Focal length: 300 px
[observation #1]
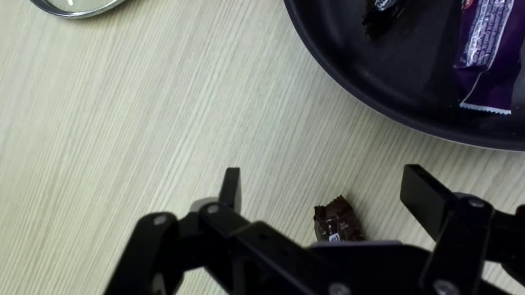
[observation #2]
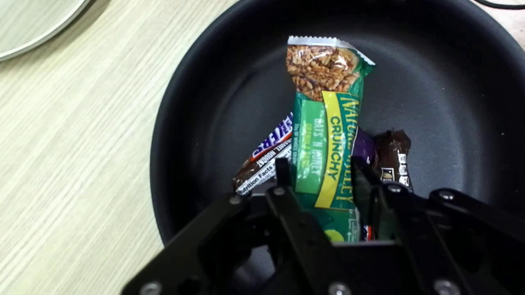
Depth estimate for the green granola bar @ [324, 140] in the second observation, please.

15.9cm

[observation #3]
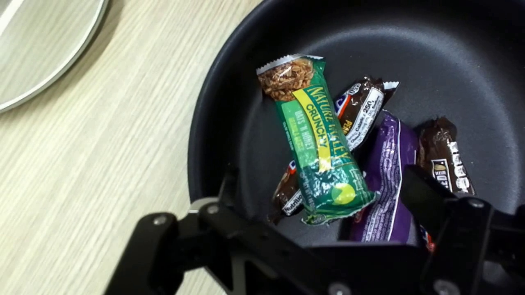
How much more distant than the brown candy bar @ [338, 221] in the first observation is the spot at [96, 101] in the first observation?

10.7cm

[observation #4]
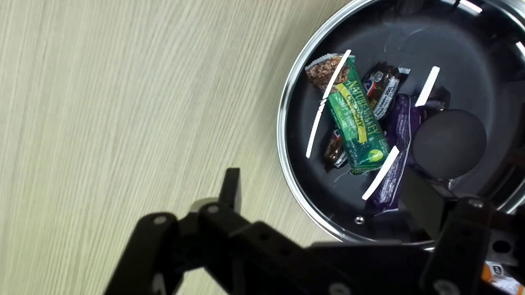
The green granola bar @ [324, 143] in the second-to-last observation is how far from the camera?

20.5cm

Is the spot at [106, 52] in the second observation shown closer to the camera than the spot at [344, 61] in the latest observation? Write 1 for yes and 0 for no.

1

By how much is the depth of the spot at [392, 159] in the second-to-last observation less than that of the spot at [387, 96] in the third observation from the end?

5.4cm

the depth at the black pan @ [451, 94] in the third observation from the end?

25.8cm

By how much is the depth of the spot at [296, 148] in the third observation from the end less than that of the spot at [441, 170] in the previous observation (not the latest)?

4.9cm

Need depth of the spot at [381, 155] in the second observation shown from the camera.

23.3cm

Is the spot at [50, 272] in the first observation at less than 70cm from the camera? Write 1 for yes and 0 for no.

1

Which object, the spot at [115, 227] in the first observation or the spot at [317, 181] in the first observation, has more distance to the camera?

The spot at [115, 227] in the first observation

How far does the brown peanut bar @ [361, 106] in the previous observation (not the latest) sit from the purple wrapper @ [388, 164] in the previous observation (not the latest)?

4.5cm

